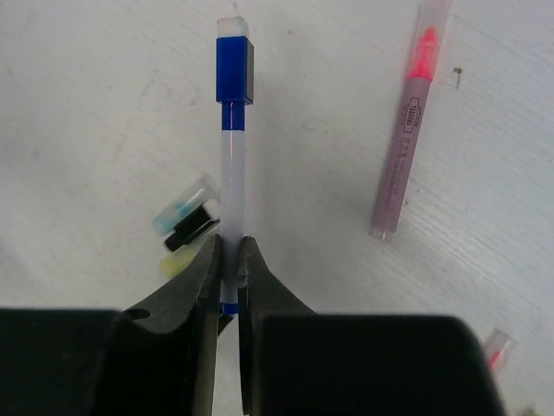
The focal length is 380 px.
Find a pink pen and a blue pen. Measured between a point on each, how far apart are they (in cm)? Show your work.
Pink pen: at (436, 10), depth ≈ 18.2 cm
Blue pen: at (234, 48), depth ≈ 13.2 cm
Gap in the image plane ≈ 10.5 cm
Depth gap = 18.2 - 13.2 = 5.0 cm
Straight-line distance = √(gap in the image plane² + depth gap²) = √(10.5² + 5.0²) = 11.6 cm
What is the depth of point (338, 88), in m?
0.198
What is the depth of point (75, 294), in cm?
24.4
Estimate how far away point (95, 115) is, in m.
0.240
